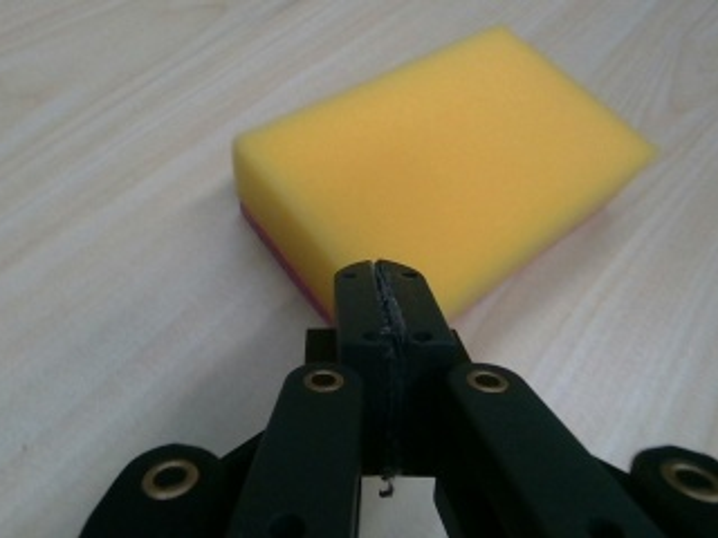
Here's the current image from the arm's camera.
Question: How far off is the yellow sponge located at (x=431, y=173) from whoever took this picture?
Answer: 118 millimetres

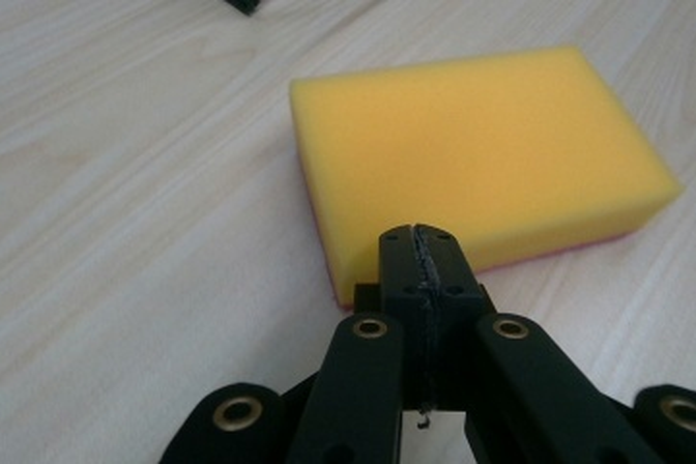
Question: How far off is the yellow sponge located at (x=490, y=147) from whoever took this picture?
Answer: 116 millimetres

